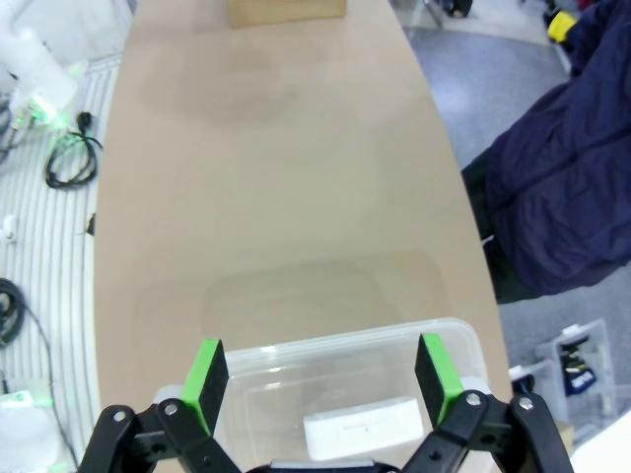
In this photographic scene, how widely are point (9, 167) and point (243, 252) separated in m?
0.75

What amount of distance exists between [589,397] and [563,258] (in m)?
1.35

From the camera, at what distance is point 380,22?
659 millimetres

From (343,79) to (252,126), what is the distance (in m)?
0.19

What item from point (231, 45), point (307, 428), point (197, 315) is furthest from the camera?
point (231, 45)

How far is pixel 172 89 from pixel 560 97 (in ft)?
2.21

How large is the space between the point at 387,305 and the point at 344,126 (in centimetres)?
29.4

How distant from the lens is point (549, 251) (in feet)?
1.76

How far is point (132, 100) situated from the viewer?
575 millimetres

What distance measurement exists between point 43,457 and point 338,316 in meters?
0.62

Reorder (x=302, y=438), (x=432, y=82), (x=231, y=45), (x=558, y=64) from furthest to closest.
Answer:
(x=558, y=64) > (x=432, y=82) > (x=231, y=45) > (x=302, y=438)

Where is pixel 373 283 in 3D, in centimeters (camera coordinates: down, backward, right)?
(5.5, -49.1, 8.0)

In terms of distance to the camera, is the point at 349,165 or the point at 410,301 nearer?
the point at 410,301

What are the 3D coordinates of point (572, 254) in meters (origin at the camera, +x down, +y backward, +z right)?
(0.018, -0.494, 0.428)

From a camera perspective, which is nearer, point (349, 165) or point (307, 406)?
point (307, 406)

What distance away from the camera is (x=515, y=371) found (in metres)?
1.18

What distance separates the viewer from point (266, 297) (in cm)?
47.9

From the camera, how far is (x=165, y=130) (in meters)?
0.56

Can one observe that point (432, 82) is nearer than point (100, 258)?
No

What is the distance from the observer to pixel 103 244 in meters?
0.49

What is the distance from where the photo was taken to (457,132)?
1697 millimetres

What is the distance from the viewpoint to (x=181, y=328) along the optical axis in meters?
0.46

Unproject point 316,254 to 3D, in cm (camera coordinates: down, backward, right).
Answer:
(1.5, -50.0, 0.2)
